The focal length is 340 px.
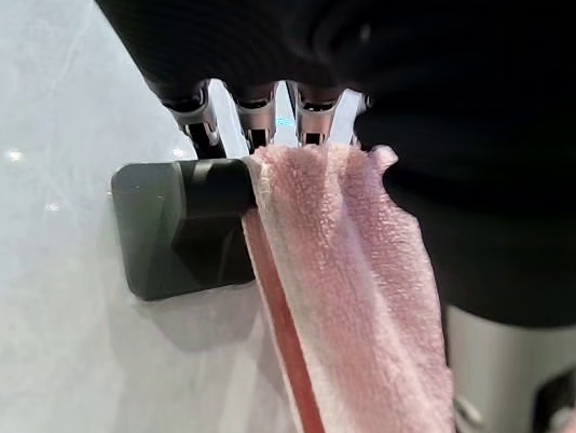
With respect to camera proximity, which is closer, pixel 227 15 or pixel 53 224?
pixel 227 15

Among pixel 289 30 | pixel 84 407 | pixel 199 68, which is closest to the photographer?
pixel 289 30

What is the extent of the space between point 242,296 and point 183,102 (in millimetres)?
124

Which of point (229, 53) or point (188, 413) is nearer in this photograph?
point (229, 53)

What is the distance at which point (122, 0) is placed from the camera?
6.7 cm

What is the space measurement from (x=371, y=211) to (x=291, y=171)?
1.49 inches

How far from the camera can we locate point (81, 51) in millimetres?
220

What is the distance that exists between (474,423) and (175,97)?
0.371 feet

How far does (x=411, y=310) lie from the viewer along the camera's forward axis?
129mm

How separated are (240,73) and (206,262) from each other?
12.9cm

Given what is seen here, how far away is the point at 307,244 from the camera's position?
0.131m

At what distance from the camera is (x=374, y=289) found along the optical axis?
13.0 cm

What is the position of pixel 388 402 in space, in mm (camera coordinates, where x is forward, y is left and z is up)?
(110, -34, -62)

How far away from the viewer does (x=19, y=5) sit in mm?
215

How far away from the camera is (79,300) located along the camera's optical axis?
0.176 m

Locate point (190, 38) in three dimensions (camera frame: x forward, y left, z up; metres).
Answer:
(0.075, 0.021, 0.038)

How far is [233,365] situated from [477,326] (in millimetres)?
162

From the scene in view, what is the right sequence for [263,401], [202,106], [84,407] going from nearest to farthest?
[202,106] < [84,407] < [263,401]

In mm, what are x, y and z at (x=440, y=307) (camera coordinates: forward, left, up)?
(64, -29, -17)

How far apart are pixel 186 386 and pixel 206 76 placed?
6.32 inches

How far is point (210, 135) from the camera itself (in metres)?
0.145

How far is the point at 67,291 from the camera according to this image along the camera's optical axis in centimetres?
17.6
